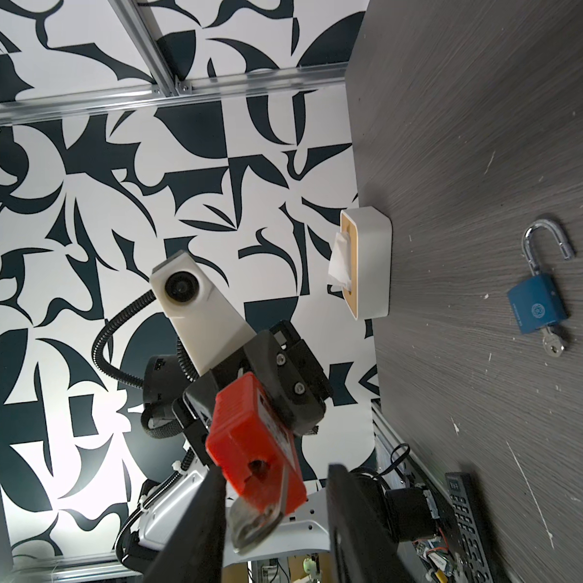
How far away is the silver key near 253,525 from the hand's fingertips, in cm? It's 2.2cm.
